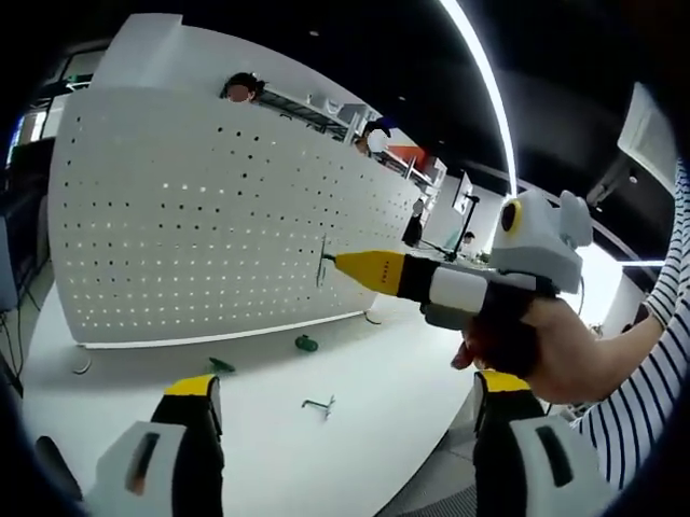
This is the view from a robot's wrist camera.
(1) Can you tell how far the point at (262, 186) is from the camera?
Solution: about 28.5 cm
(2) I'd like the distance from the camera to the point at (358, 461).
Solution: about 23.1 cm
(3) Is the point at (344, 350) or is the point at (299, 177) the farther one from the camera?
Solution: the point at (344, 350)
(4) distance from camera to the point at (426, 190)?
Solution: about 447.7 cm
